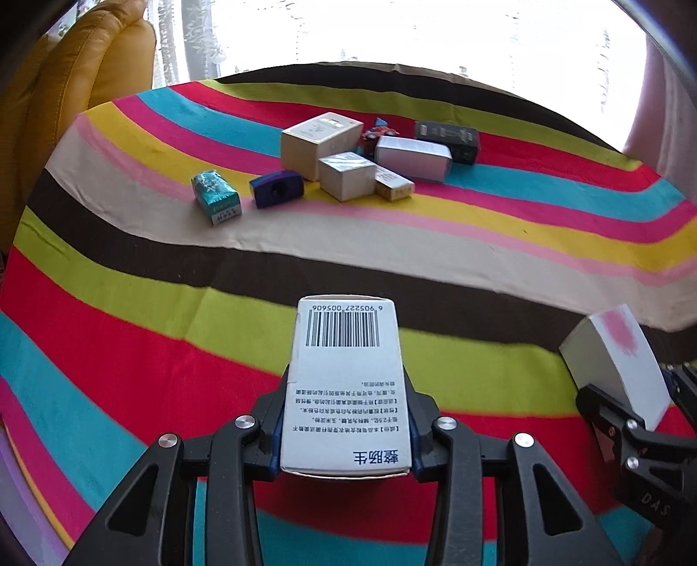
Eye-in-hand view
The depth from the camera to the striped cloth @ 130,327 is 6.3 in.
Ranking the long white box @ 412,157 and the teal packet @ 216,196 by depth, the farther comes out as the long white box.
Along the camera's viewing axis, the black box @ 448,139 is 11.0 in out.
